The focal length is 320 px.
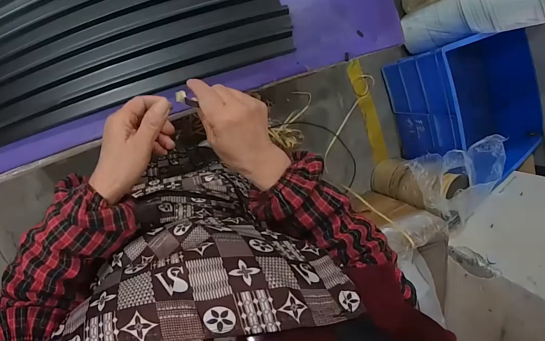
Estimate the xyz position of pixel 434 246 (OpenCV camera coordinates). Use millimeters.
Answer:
(604, 275, 1036)

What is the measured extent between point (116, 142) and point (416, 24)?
56.02 inches

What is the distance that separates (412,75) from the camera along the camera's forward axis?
1.208m

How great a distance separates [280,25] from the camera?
1.677 ft

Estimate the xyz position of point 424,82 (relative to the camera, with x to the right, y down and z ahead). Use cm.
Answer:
(63.0, -31.7, 115.3)

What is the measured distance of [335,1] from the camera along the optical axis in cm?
53.9

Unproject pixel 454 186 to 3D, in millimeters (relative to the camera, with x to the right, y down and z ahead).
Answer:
(674, 72, 1035)

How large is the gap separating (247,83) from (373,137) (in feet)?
3.366

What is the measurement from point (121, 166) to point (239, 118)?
126mm

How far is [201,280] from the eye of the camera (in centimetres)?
21.5

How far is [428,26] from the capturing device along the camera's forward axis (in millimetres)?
1219

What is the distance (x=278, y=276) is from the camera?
0.228 metres

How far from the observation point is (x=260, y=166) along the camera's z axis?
0.341m

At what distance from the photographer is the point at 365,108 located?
4.593ft

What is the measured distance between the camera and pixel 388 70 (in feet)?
4.457
